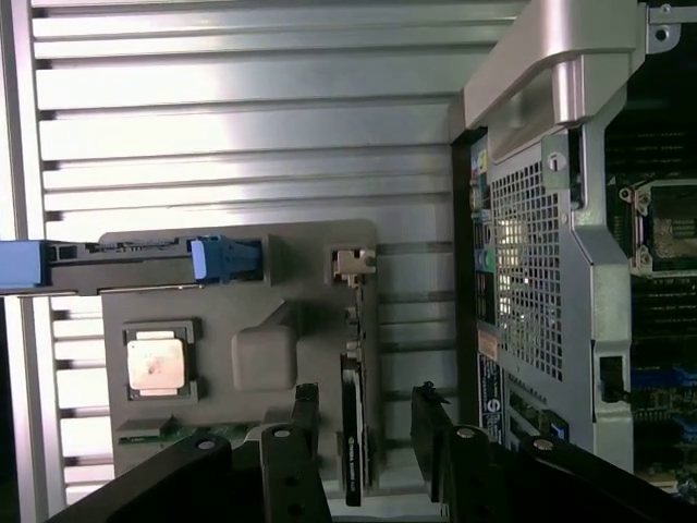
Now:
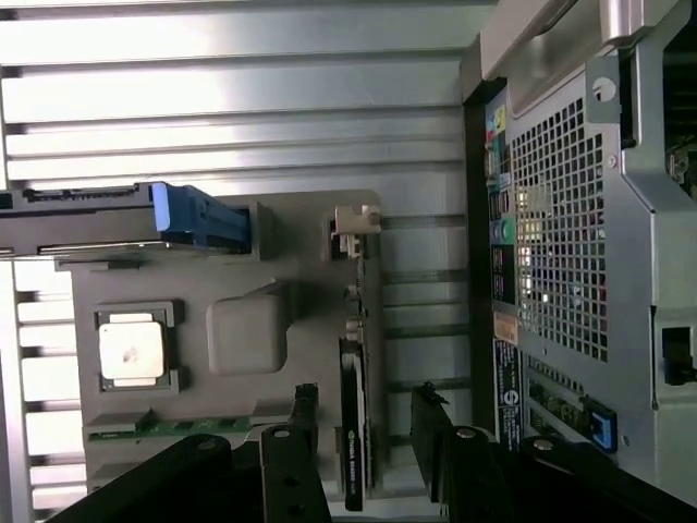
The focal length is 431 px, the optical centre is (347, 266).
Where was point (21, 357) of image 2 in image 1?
[55, 369]
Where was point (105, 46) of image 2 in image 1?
[130, 91]
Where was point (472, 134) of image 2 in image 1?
[458, 171]
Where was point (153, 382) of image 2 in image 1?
[174, 392]
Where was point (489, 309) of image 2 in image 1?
[474, 328]
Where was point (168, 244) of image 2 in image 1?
[200, 286]
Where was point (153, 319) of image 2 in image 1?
[174, 336]
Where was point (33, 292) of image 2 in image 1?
[66, 311]
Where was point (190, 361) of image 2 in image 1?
[207, 373]
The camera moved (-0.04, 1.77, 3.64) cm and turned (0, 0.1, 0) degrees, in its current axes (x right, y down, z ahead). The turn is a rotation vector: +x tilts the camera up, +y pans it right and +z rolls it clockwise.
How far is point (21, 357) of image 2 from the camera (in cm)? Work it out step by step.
Match in image 1: (55, 369)
Lens distortion: small
With the camera's turn undone = (55, 369) rotated by (0, -0.1, 0) degrees = (54, 369)
Parallax in x = 54 - 21 = 33 px
Pixels from centre = 54 - 347 = -293 px
Depth = (focal length × move right - pixels from centre × move ahead) / parallax = (431 × (-0.04) - (-293) × 3.64) / 33 = (-17.24 - (-1066.52)) / 33 = 1049.28 / 33 = 31.8 cm
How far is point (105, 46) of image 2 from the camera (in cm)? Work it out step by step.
Match in image 1: (130, 91)
Lens distortion: small
With the camera's turn undone = (130, 91) rotated by (0, -0.1, 0) degrees = (129, 91)
Parallax in y = 91 - 46 = 45 px
Pixels from centre = 91 - 266 = -175 px
Depth = (focal length × move down - pixels from centre × move ahead) / parallax = (431 × 1.77 - (-175) × 3.64) / 45 = (762.87 - (-637)) / 45 = 1399.87 / 45 = 31.1 cm
